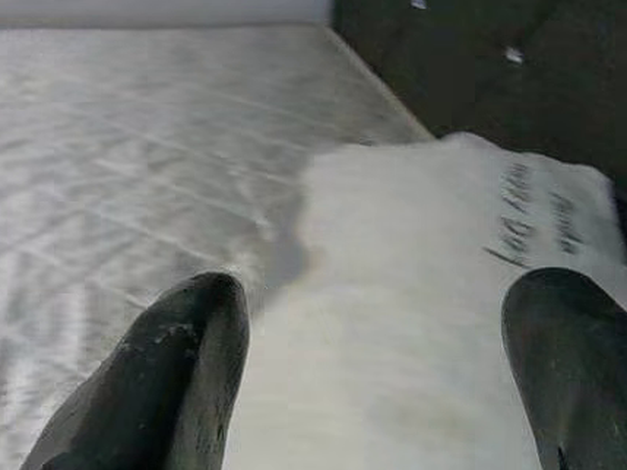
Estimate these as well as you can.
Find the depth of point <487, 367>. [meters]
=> About 0.316 meters.
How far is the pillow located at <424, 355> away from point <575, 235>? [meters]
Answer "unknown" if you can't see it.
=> Straight line: 0.183 meters.
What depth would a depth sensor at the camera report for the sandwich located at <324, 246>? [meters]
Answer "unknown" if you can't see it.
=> unknown
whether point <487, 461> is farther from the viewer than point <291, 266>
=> No
